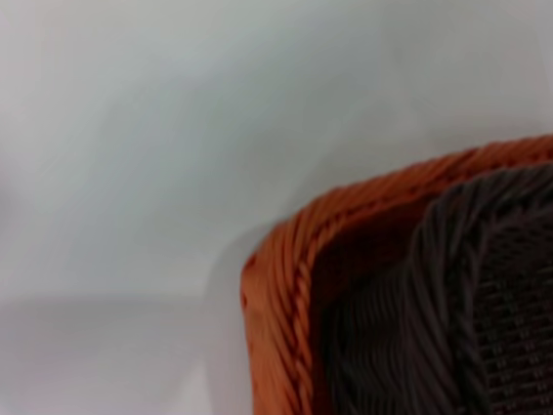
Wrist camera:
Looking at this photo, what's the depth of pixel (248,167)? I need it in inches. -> 11.1 in
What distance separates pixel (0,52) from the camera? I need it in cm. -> 22.9 cm
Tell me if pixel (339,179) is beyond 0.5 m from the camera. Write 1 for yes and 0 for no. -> 0
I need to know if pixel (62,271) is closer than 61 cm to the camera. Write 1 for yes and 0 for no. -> 1
